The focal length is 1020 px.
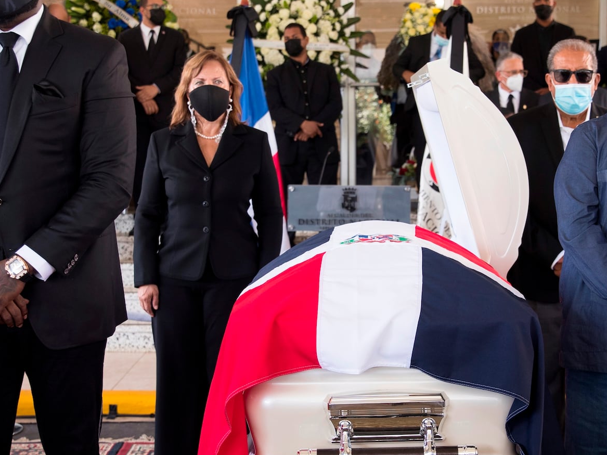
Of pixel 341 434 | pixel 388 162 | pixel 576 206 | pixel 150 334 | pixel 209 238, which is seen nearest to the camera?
pixel 341 434

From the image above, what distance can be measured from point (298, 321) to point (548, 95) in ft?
7.99

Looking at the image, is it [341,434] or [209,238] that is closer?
[341,434]

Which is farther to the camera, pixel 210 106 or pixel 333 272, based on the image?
pixel 210 106

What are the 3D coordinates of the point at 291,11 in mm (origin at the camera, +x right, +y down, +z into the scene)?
(-88, -1677, 8005)

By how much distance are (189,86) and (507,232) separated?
5.05 ft

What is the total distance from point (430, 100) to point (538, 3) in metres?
6.40

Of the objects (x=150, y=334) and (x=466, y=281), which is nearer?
(x=466, y=281)

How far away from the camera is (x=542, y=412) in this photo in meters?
2.07

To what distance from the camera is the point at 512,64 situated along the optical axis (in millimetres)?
5193

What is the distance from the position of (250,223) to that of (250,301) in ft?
5.37

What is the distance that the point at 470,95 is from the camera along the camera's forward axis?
2.65 m

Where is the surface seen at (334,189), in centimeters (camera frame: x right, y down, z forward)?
(17, -21, 554)

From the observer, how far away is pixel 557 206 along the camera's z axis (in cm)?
258

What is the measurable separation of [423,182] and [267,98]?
4971 mm

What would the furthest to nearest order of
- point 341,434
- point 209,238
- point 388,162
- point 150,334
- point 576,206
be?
point 388,162
point 150,334
point 209,238
point 576,206
point 341,434

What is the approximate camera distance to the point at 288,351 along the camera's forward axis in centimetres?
208

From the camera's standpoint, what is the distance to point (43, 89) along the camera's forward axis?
2398 mm

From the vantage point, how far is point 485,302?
2.08m

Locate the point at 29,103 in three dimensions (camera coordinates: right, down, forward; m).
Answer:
(-0.63, -0.28, 2.38)

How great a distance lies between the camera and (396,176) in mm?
8804

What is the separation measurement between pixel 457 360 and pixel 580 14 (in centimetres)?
1020

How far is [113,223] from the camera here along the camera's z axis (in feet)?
8.29
